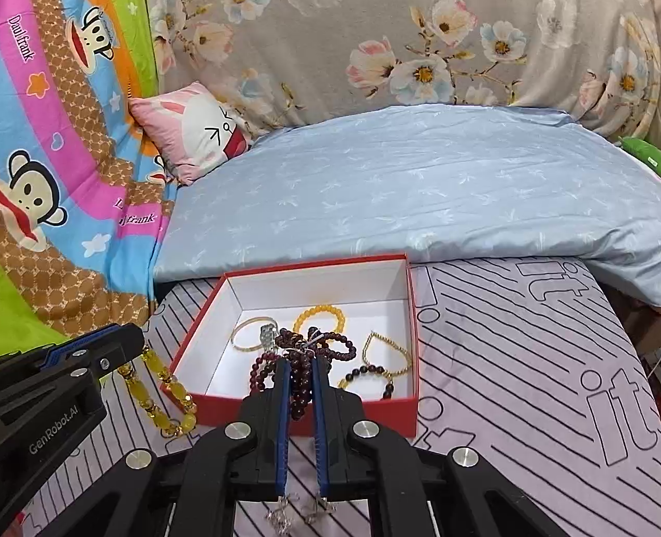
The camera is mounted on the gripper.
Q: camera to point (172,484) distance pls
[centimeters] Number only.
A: 5.3
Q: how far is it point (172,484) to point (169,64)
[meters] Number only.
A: 1.255
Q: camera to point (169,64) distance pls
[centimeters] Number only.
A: 87.5
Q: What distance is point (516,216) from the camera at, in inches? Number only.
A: 16.9
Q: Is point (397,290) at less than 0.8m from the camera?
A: Yes
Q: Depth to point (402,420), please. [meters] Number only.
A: 0.222
